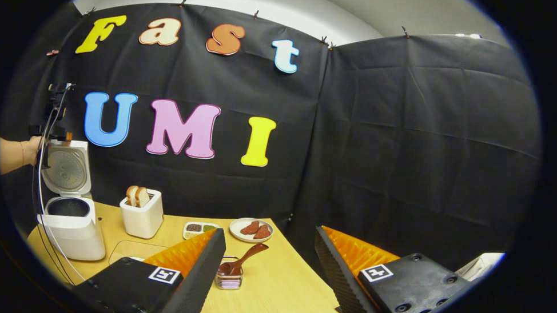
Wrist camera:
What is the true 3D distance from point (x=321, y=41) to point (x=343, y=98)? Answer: Best guess: 65.5 cm.
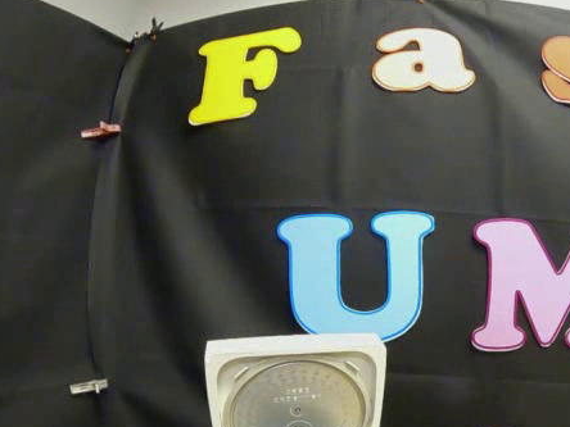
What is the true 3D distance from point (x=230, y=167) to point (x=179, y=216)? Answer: Best guess: 18.1 cm.
